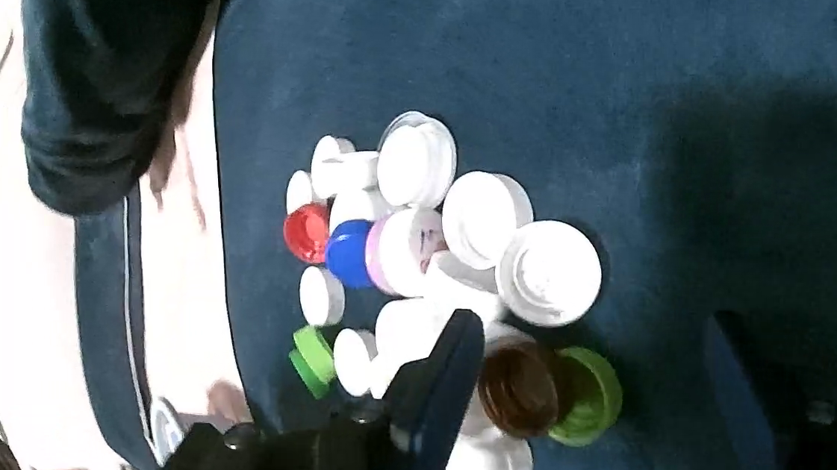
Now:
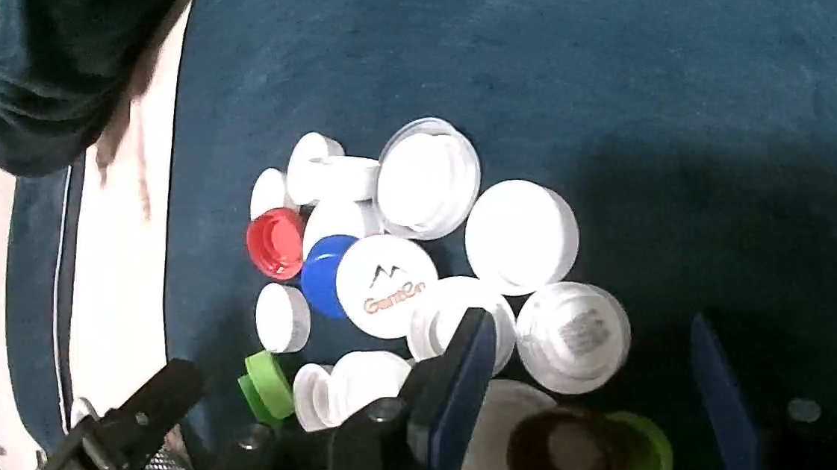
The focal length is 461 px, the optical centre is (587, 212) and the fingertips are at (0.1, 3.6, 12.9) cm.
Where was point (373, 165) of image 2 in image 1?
[374, 156]
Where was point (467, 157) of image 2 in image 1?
[443, 140]
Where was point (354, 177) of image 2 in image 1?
[359, 171]
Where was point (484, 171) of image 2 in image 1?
[459, 150]
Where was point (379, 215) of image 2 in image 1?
[381, 198]
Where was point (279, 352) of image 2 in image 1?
[321, 325]
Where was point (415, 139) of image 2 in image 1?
[401, 130]
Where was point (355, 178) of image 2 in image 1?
[360, 171]
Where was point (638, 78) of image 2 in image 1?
[571, 51]
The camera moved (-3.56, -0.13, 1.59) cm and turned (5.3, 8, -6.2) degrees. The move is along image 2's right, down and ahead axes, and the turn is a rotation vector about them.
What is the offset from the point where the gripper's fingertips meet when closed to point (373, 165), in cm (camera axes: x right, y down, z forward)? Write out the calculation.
Match in image 1: (374, 156)
Lens distortion: significant, but it mostly cancels in the depth
With the camera's turn undone = (374, 156) rotated by (-5.3, -8, 6.2) degrees = (298, 168)
Parallax in x = 298 - 373 = -75 px
Pixels from centre = 298 - 587 = -289 px
Depth = (focal length * move right - pixels from centre * move ahead) / parallax = (461 * (-3.56) - (-289) * 1.59) / (-75) = (-1641.16 - (-459.51)) / (-75) = -1181.65 / (-75) = 15.8 cm
Right of the camera ≈ -8.0 cm
Down from the camera ≈ -1.7 cm
From the fingertips = (right, down, depth) - fingertips = (-8.0, -1.7, 15.8) - (0.1, 3.6, 12.9) = (-8.1, -5.3, 2.9) cm
Between the fingers? no
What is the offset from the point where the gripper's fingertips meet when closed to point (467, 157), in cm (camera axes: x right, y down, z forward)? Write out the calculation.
Match in image 1: (443, 140)
Lens distortion: small
With the camera's turn undone = (443, 140) rotated by (-5.3, -8, 6.2) degrees = (378, 161)
Parallax in x = 378 - 467 = -89 px
Pixels from centre = 378 - 587 = -209 px
Depth = (focal length * move right - pixels from centre * move ahead) / parallax = (461 * (-3.56) - (-209) * 1.59) / (-89) = (-1641.16 - (-332.31)) / (-89) = -1308.85 / (-89) = 14.7 cm
Right of the camera = (x - centre x) * depth / focal length = (467 - 587) * 14.7 / 461 = -3.8 cm
Down from the camera = (y - centre y) * depth / focal length = (157 - 212) * 14.7 / 461 = -1.8 cm
From the fingertips = (right, down, depth) - fingertips = (-3.8, -1.8, 14.7) - (0.1, 3.6, 12.9) = (-3.9, -5.4, 1.8) cm
Between the fingers? no
